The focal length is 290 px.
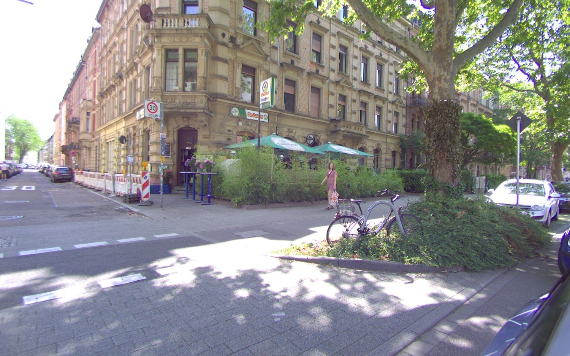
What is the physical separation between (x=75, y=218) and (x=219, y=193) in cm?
490

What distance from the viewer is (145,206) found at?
11.0 metres

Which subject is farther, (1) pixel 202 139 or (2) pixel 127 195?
(1) pixel 202 139

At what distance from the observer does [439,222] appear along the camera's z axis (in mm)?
5480

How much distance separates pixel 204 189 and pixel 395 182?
11.1m

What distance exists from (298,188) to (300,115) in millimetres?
7989

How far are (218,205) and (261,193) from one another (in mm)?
1680

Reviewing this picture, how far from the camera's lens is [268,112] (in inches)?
712

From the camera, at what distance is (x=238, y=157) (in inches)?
438

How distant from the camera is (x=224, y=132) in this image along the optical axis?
1623 cm

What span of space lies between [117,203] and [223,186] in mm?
4624

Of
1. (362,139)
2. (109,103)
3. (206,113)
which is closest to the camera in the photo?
(206,113)

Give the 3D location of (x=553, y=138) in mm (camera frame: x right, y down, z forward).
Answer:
(15661, -1968, 16953)

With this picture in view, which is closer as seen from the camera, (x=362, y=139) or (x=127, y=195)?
(x=127, y=195)

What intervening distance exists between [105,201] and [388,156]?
2319 cm

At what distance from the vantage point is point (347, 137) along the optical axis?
77.6 feet

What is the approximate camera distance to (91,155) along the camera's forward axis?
1336 inches

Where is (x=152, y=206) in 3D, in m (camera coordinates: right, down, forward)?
(-4.86, 1.14, 11.10)

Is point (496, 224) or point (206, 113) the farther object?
point (206, 113)

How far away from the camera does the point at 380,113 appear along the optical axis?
89.5 feet

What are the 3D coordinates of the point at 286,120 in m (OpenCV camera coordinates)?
(0.37, -3.48, 19.53)

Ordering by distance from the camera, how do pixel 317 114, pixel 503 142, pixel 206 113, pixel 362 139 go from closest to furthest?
pixel 206 113, pixel 317 114, pixel 362 139, pixel 503 142

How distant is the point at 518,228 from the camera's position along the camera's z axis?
578 centimetres
